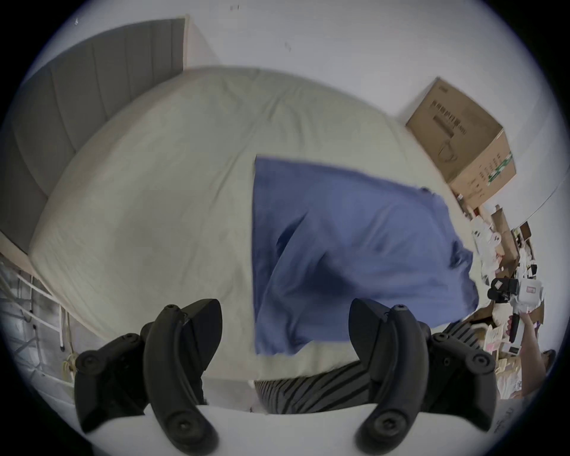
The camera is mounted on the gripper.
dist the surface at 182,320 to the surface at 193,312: 1.2 cm
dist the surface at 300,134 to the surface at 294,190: 17.9 cm
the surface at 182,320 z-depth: 6.3 cm
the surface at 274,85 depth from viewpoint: 51.7 cm
